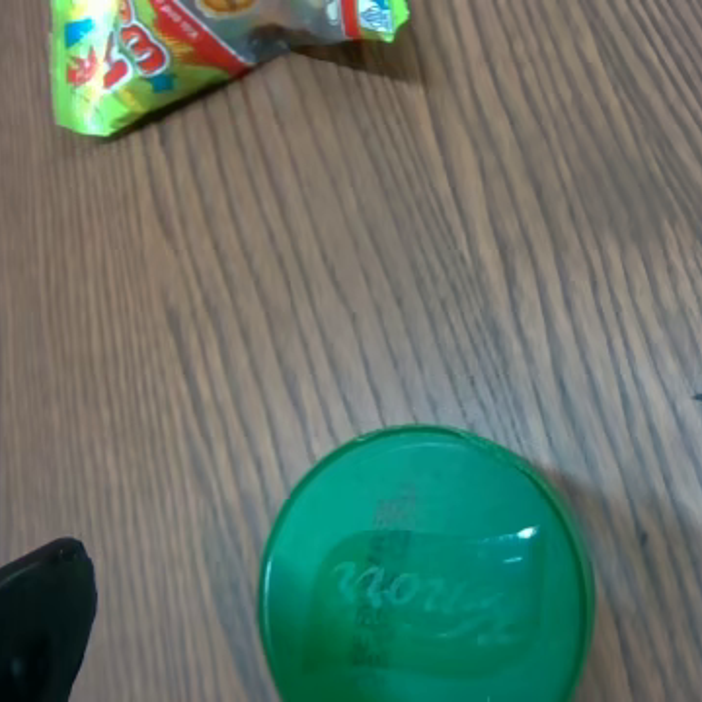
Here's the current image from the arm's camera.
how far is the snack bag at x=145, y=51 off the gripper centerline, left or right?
left by 106 millimetres
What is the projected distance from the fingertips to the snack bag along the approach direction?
201 millimetres
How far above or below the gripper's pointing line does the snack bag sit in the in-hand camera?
up by 70 millimetres
